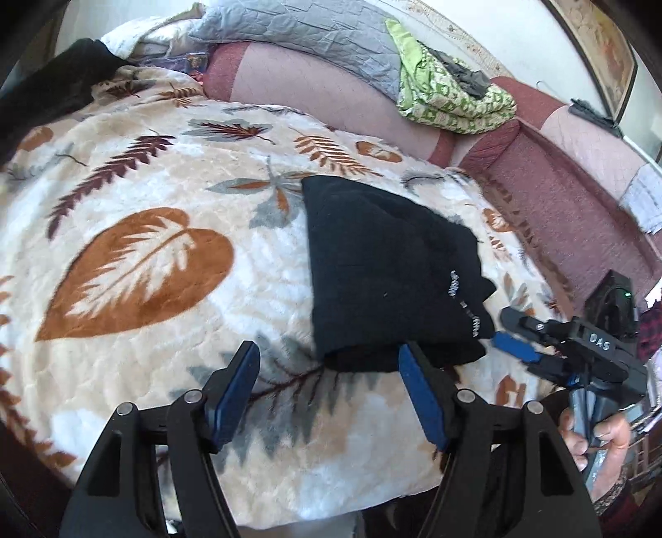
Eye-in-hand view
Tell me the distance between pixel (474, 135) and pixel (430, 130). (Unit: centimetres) approx. 19.0cm
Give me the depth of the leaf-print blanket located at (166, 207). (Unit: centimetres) approx. 18.3cm
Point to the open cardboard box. can't see any open cardboard box
